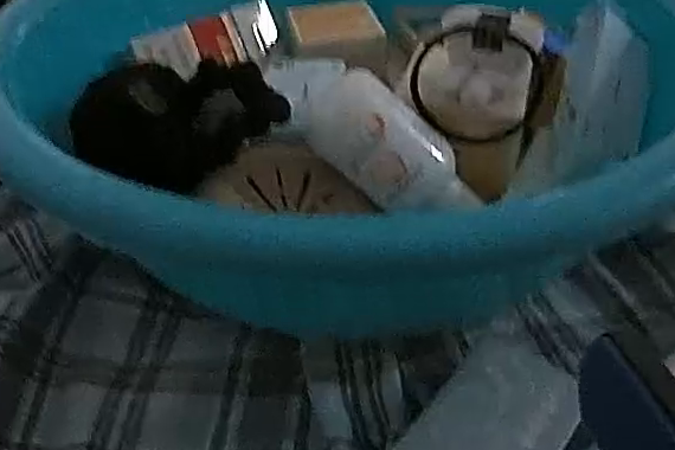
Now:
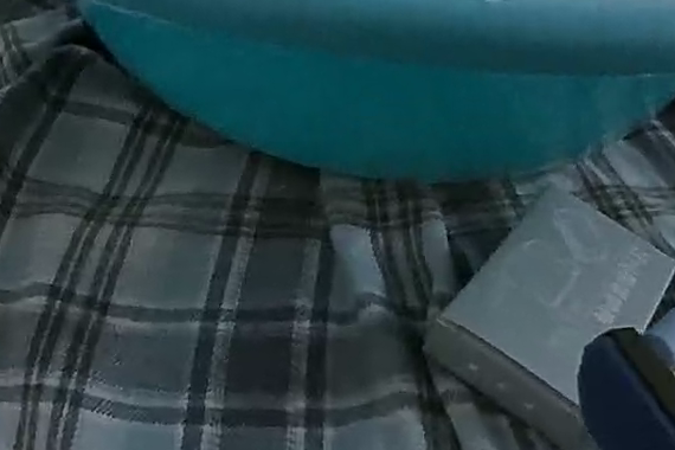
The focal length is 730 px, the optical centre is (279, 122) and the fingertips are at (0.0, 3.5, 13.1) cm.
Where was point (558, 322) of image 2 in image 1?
[487, 449]
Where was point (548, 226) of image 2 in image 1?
[481, 371]
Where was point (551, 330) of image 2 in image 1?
out of view
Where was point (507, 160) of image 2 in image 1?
[449, 318]
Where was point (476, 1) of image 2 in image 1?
[405, 223]
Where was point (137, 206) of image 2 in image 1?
[152, 375]
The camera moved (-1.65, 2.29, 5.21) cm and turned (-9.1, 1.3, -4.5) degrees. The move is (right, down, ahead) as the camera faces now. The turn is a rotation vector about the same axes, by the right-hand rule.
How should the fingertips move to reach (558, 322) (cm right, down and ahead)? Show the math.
In image 1: (487, 449)
Lens distortion: large, but it mostly cancels out here
Without the rotation = (487, 449) rotated by (9.1, -1.3, 4.5) degrees = (438, 330)
Parallax in x = 438 - 558 = -120 px
Pixels from centre = 438 - 279 = 159 px
Depth = (focal length × move right - pixels from centre × move ahead) / parallax = (730 × (-1.65) - 159 × 5.21) / (-120) = (-1204.5 - 828.39) / (-120) = -2032.89 / (-120) = 16.9 cm
Right of the camera ≈ 7.0 cm
Down from the camera ≈ 5.0 cm
Offset = (right, down, depth) - fingertips = (7.0, 5.0, 16.9) - (0.0, 3.5, 13.1) = (7.0, 1.5, 3.8) cm
Between the fingers? no
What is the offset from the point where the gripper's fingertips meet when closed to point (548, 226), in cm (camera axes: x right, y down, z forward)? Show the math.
In image 1: (481, 371)
Lens distortion: large, but it mostly cancels out here
Without the rotation = (481, 371) rotated by (9.1, -1.3, 4.5) degrees = (441, 260)
Parallax in x = 441 - 548 = -107 px
Pixels from centre = 441 - 279 = 162 px
Depth = (focal length × move right - pixels from centre × move ahead) / parallax = (730 × (-1.65) - 162 × 5.21) / (-107) = (-1204.5 - 844.02) / (-107) = -2048.52 / (-107) = 19.1 cm
Right of the camera ≈ 7.5 cm
Down from the camera ≈ 2.9 cm
Offset = (right, down, depth) - fingertips = (7.5, 2.9, 19.1) - (0.0, 3.5, 13.1) = (7.5, -0.6, 6.0) cm
Between the fingers? no
